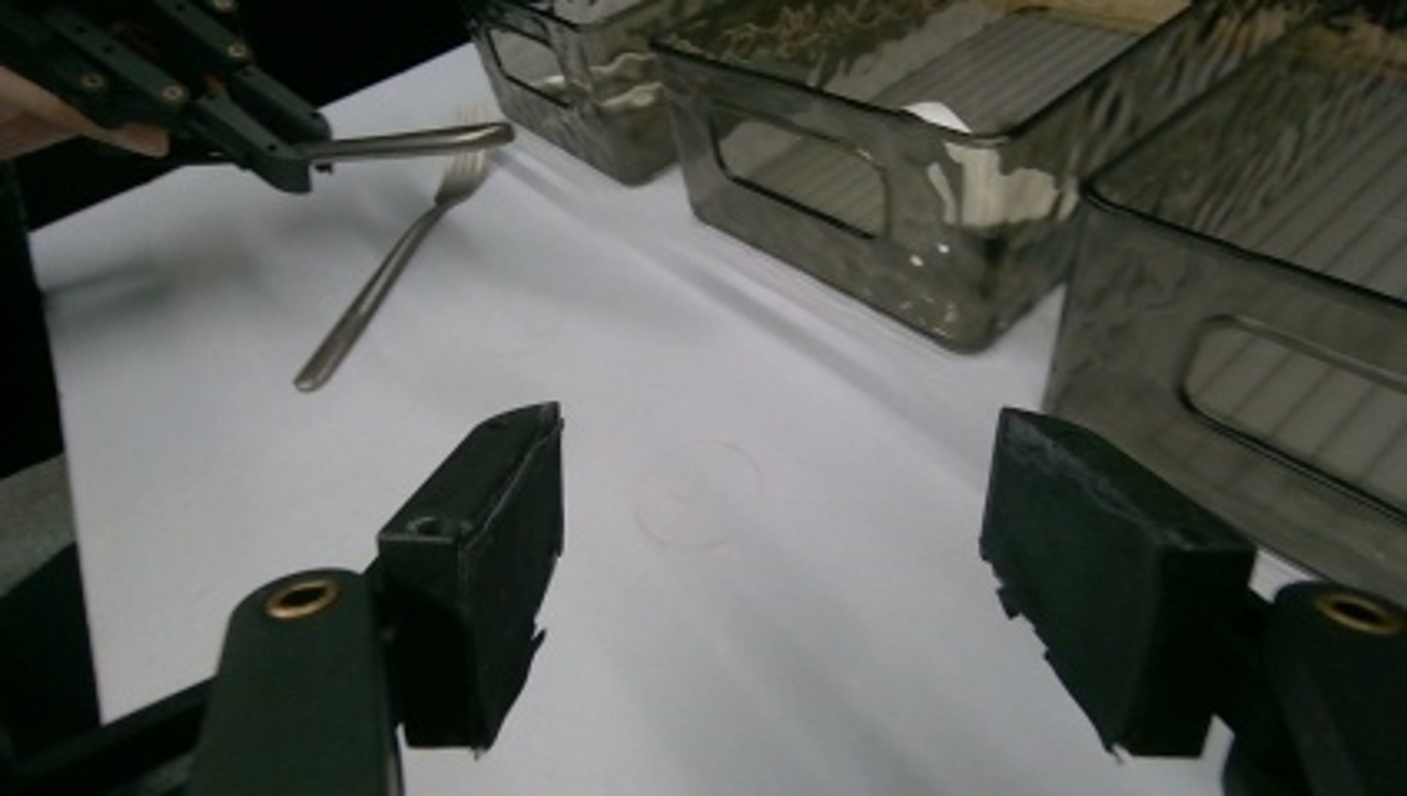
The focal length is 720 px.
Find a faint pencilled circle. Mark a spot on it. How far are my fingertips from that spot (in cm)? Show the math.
Where the fingertips would meet: at (759, 440), depth ≈ 11.2 cm
Faint pencilled circle: at (701, 485), depth ≈ 22.0 cm
Forward = object depth − fingertip depth = 22.0 − 11.2 = 10.8 cm
Right of the fingertips ≈ -0.9 cm
Down from the fingertips ≈ 2.0 cm
Total distance = √(forward² + right² + down²) = √(10.8² + (-0.9)² + 2.0²) = 11.0 cm
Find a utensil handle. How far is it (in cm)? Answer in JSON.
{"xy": [340, 339], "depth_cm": 30.7}
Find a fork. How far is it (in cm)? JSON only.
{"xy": [466, 170], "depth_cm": 39.0}
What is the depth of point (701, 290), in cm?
28.5
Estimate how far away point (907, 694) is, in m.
0.17
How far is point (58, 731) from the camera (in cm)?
21.5
